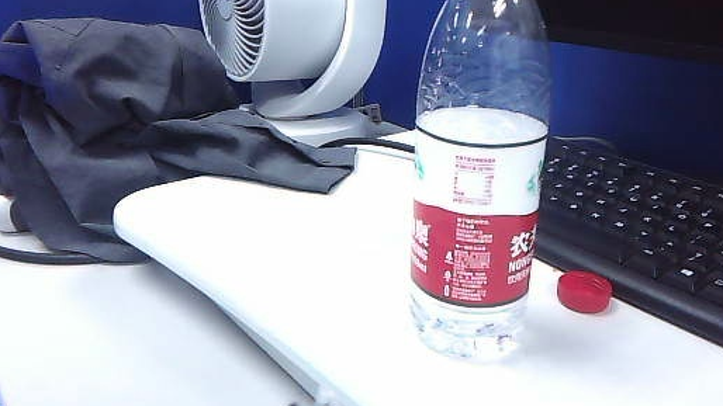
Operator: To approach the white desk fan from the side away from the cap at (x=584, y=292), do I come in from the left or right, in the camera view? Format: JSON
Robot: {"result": "left"}
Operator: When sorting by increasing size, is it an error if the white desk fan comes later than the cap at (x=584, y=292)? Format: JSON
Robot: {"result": "no"}
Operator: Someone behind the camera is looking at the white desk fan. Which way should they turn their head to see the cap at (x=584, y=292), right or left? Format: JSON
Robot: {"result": "right"}
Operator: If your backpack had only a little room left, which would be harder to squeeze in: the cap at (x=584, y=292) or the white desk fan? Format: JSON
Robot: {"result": "the white desk fan"}
